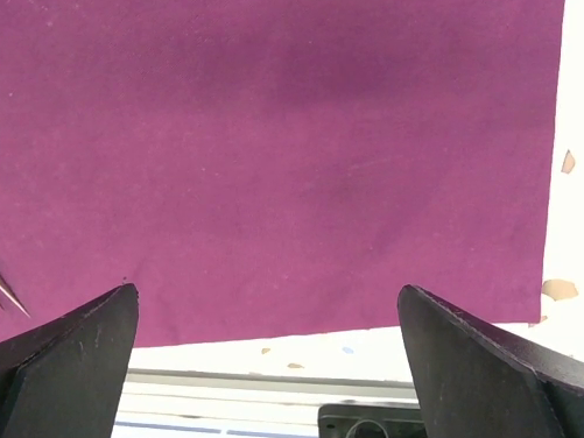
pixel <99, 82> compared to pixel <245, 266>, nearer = Pixel <99, 82>
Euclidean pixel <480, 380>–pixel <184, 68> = 6 in
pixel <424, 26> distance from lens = 7 in
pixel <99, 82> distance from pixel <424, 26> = 5 in
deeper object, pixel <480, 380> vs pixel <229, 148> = Pixel <229, 148>
